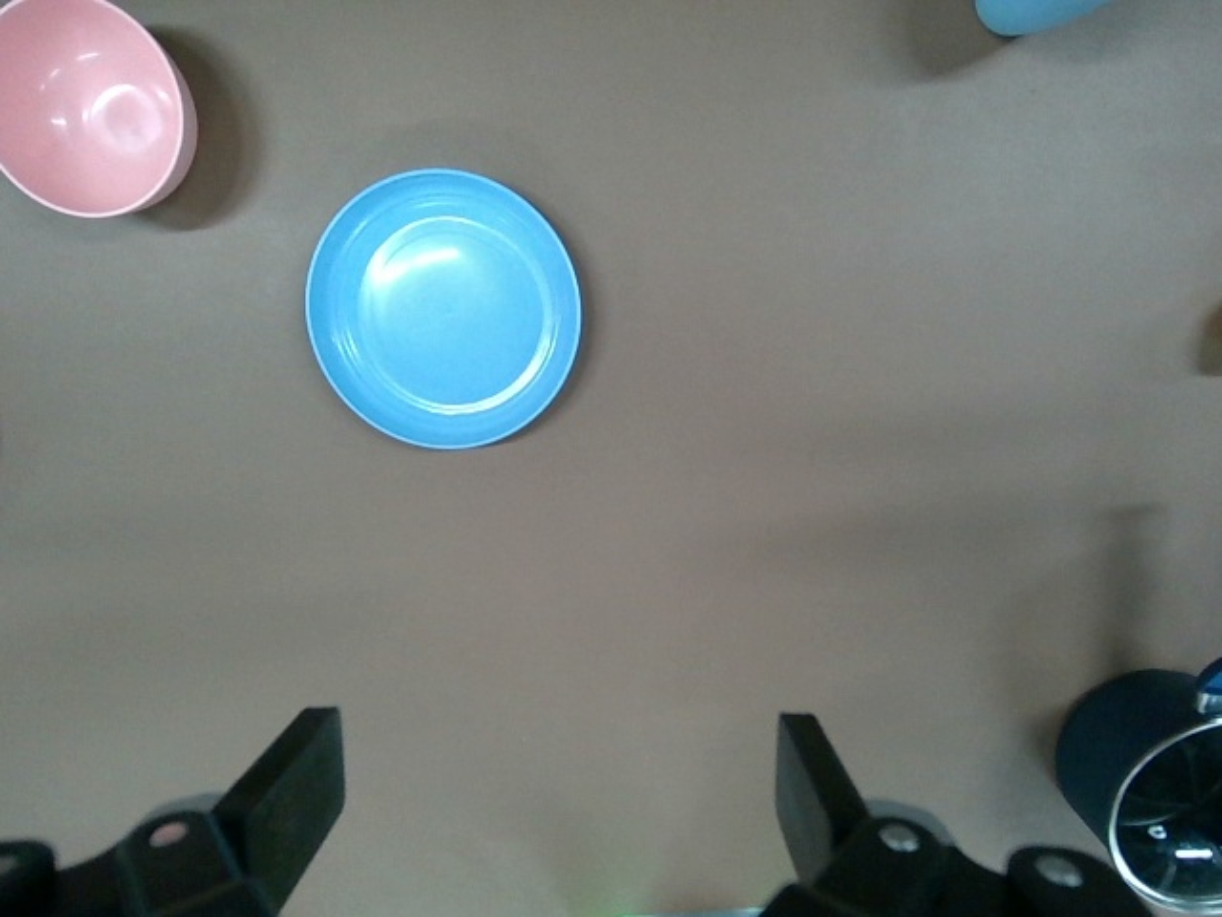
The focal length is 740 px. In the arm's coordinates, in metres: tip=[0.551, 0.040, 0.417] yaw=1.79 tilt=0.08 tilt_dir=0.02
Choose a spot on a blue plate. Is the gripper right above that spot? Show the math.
Blue plate: pixel (443, 297)
Spot straight below the gripper: (604, 432)
Gap right in the picture ≈ -0.117 m
Gap up in the picture ≈ 0.105 m
Picture right, in the arm's axes = (cos(yaw), sin(yaw)) = (cos(1.79), sin(1.79)) = (-0.217, 0.976)
Picture up, in the arm's axes = (-sin(yaw), cos(yaw)) = (-0.976, -0.217)
Move = gap right * picture right + gap up * picture up = -0.117 * (-0.217, 0.976) + 0.105 * (-0.976, -0.217) = (-0.077, -0.137) m
Goal = tip + move = (0.551, 0.040) + (-0.077, -0.137) = (0.474, -0.097) m
Distance to move = sqrt((-0.077)^2 + (-0.137)^2) = 0.157 m
Lined up (within 0.02 m)? 0.157 >= 0.02, so no
